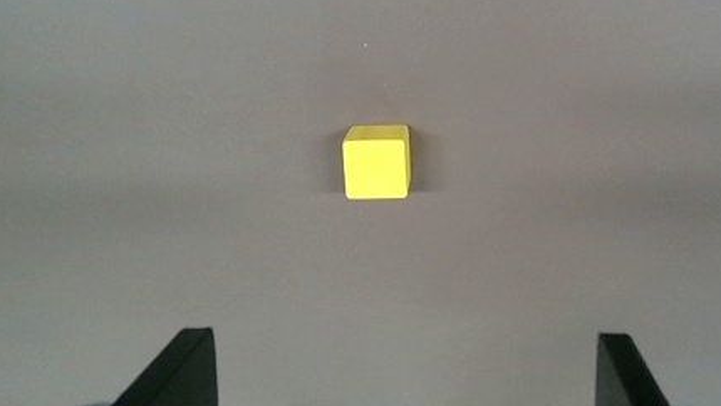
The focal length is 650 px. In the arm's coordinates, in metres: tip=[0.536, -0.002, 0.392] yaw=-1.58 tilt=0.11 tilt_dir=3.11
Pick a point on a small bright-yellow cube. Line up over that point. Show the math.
Small bright-yellow cube: pixel (374, 148)
Spot straight below the gripper: (438, 80)
Offset right in the image: about -0.050 m
Offset up in the image: about -0.044 m
Image right, in the arm's axes = (cos(yaw), sin(yaw)) = (cos(-1.58), sin(-1.58)) = (-0.009, -1.000)
Image up, in the arm's axes = (-sin(yaw), cos(yaw)) = (1.000, -0.009)
Move = offset right * image right + offset up * image up = -0.050 * (-0.009, -1.000) + (-0.044) * (1.000, -0.009) = (-0.044, 0.050) m
New position = tip + move = (0.536, -0.002) + (-0.044, 0.050) = (0.492, 0.048) m
Distance to move = sqrt((-0.044)^2 + 0.050^2) = 0.067 m
Lined up before moving (within 0.02 m)? 0.067 >= 0.02, so no
